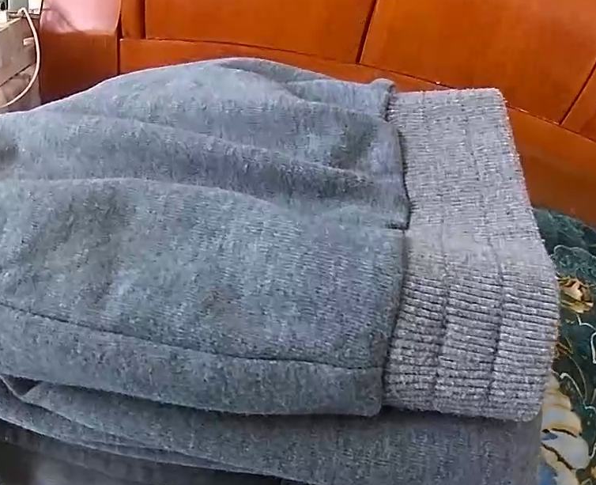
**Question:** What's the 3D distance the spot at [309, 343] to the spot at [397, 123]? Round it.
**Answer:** 4 inches.

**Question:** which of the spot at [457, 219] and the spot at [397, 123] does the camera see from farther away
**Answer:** The spot at [397, 123].

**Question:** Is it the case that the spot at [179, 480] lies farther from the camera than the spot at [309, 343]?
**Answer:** Yes.

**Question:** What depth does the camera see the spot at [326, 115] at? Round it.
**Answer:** 6 inches.

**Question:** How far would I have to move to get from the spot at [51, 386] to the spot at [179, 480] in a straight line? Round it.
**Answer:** 2 inches.

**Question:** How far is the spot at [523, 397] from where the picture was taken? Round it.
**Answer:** 4 inches.

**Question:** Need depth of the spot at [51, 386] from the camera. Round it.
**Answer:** 4 inches.

